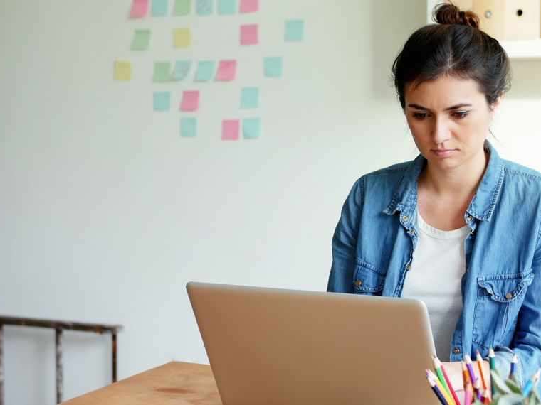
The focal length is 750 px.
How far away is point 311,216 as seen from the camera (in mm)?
2308

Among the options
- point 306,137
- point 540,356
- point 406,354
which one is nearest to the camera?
point 406,354

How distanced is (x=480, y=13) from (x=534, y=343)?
37.6 inches

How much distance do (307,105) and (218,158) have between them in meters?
0.35

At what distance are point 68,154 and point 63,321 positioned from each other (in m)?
0.59

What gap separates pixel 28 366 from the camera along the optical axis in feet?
9.03

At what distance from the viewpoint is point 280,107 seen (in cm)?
232

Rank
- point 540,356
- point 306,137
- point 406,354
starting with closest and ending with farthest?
point 406,354 < point 540,356 < point 306,137

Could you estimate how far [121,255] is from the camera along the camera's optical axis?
2576mm

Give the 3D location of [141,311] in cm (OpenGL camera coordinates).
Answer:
(-44, -37, -255)

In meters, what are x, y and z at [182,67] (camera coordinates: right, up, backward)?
(-0.29, 0.44, -2.43)

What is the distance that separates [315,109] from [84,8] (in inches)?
35.7

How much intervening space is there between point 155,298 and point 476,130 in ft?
4.98

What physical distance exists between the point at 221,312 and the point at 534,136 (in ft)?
4.53

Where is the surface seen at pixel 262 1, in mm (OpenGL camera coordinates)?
(-25, 624, -2313)

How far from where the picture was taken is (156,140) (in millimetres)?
2491

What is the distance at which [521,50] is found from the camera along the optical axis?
183 centimetres

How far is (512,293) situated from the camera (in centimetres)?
126

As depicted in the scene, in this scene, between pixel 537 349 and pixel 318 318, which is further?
pixel 537 349

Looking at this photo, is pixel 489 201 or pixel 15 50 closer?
pixel 489 201

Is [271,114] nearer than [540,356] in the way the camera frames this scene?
No

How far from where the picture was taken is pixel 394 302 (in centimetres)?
84

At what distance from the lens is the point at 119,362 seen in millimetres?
2591
